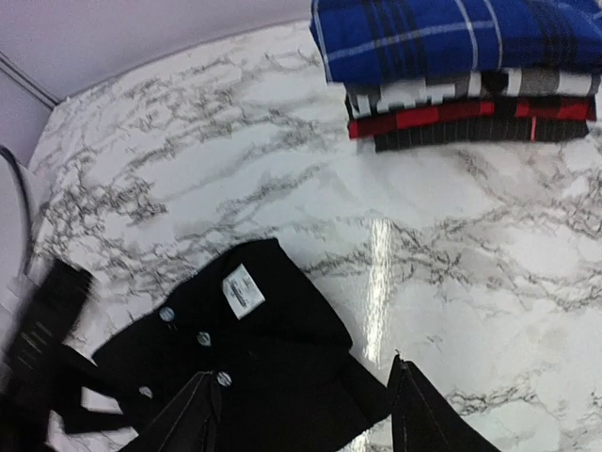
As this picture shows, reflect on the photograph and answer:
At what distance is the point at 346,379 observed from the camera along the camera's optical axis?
0.759 feet

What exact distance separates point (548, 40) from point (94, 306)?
0.55 m

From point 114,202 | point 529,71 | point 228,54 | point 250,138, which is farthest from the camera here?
point 228,54

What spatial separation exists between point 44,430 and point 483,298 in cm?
31.9

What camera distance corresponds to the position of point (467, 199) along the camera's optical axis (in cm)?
27.1

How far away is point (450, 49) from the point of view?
18.1 cm

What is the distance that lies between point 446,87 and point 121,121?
1.668ft

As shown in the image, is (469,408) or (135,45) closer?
(469,408)

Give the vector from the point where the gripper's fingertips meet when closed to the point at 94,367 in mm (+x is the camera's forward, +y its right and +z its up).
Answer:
(73, -129, -40)

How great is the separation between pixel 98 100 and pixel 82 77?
14.1cm

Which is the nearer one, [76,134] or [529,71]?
[529,71]

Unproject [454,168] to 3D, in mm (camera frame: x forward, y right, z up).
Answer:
(285, 156, 54)

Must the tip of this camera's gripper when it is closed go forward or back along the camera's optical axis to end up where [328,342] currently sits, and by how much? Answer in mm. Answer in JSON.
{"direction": "forward", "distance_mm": 119}

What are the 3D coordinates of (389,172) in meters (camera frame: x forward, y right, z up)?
(0.306, 0.094, 0.050)

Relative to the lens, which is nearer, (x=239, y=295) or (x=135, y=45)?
(x=239, y=295)

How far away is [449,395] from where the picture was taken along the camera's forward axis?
0.717 feet

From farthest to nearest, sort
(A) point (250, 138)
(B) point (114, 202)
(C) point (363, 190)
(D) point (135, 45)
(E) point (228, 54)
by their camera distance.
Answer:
(D) point (135, 45) → (E) point (228, 54) → (B) point (114, 202) → (A) point (250, 138) → (C) point (363, 190)

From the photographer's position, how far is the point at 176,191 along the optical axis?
1.268ft

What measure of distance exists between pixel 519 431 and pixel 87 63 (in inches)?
36.41

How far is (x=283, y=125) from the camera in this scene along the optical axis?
36.9cm

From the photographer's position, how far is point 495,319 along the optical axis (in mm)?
227

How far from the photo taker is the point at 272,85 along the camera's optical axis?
0.40 m

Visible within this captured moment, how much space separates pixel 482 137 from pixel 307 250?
0.20m

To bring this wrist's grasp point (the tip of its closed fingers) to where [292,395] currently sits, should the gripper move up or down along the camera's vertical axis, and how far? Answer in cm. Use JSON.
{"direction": "down", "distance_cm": 8.0}

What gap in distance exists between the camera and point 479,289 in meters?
0.24

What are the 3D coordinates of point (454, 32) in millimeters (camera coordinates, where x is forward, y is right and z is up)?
(175, 109, 129)

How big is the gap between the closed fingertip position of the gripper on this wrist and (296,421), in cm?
16.7
